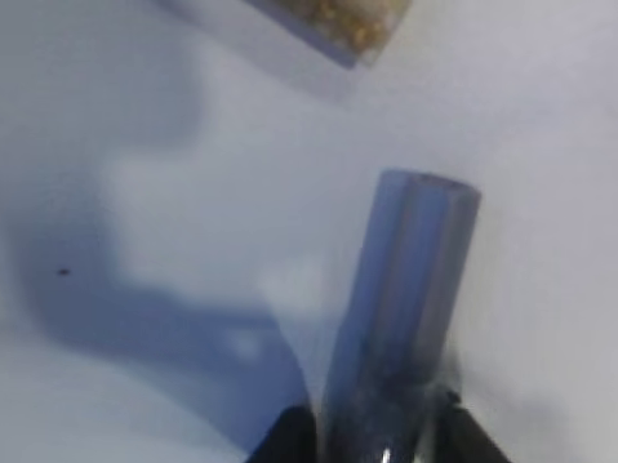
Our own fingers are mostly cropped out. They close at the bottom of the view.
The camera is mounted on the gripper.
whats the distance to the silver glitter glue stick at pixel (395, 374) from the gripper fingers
0.026 m

